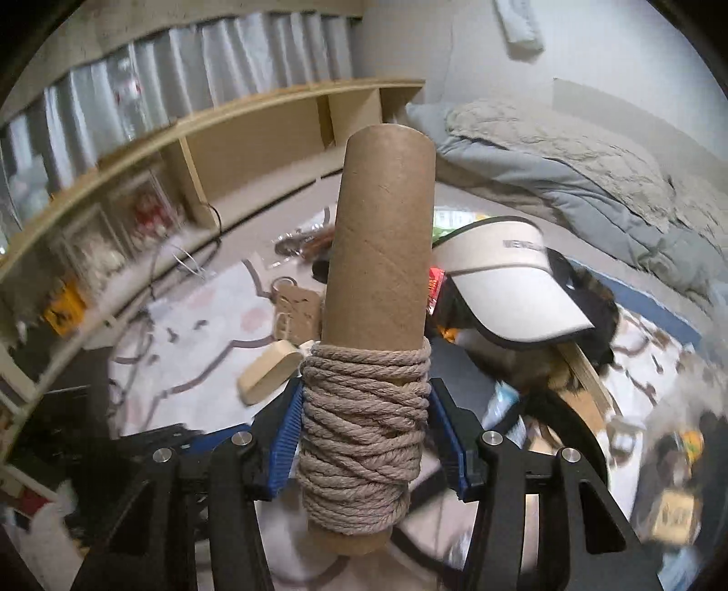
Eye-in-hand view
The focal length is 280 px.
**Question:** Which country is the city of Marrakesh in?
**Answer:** Marrakesh is in Morocco.

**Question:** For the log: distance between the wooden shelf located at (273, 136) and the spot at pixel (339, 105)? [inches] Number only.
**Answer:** 11.9

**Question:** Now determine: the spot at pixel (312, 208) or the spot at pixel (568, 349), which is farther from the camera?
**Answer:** spot at pixel (312, 208)

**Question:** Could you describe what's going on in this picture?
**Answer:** A black gripper with blue pads holds an upright brown tube with cord wound around its lower part. Behind it is a cluttered surface with a patterned cloth, a white visor and assorted small items. Wooden shelving runs along the left, and rumpled grey bedding lies at the upper right.

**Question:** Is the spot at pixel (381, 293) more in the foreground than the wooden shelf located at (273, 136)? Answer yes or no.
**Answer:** Yes

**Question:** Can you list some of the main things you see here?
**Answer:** Cardboard tube, rope, visor cap, shelf, bedding, gripper

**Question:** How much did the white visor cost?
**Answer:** I can't tell its price from a photo.

